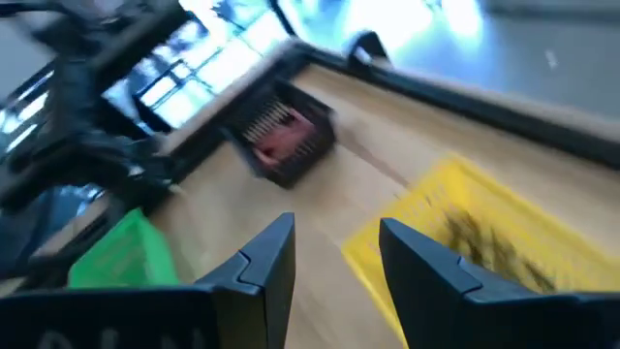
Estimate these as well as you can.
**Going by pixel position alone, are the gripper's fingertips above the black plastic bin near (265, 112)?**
No.

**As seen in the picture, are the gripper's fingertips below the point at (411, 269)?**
No.

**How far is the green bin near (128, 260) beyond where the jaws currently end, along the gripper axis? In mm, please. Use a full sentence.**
The green bin near (128, 260) lies ahead of the gripper tips, along the gripper axis, by 270 mm.

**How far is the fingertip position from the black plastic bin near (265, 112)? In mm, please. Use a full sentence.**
The Euclidean distance from the gripper fingertips to the black plastic bin near (265, 112) is 398 mm.

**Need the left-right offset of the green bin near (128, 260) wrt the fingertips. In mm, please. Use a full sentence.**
The off-center distance of the green bin near (128, 260) from the gripper centerline is 274 mm to the left.

